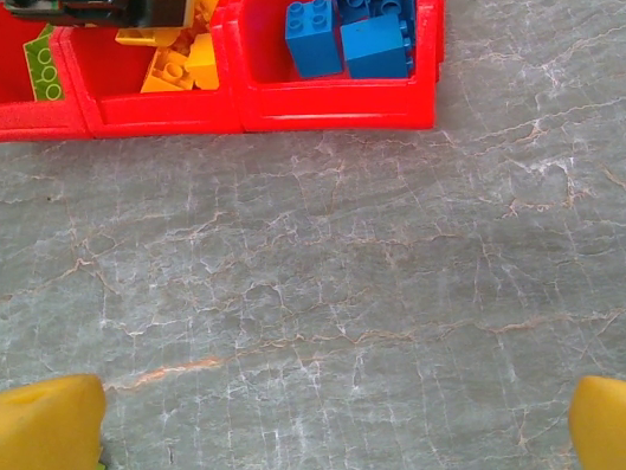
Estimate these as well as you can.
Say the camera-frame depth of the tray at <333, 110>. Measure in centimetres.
27.2 cm
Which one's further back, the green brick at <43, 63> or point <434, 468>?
the green brick at <43, 63>
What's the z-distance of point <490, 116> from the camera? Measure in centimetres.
28.5 cm
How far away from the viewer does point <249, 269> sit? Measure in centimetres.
29.0 cm
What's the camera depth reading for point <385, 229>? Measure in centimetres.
27.5 cm
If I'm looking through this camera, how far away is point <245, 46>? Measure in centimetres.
27.3 cm
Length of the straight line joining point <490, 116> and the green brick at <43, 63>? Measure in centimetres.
34.5 cm
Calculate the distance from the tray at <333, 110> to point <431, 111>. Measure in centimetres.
5.7 cm
